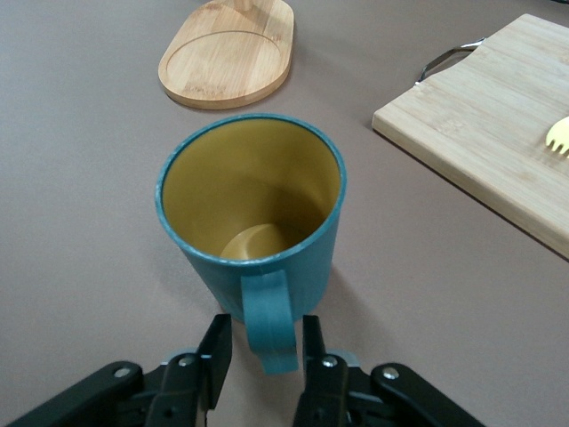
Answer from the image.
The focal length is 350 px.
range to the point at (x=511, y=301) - 210 mm
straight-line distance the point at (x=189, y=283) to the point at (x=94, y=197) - 118 mm
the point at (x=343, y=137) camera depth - 299 mm
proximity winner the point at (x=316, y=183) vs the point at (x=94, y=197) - the point at (x=316, y=183)
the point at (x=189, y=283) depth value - 229 mm
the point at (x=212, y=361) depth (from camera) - 126 mm
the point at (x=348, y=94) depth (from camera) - 332 mm
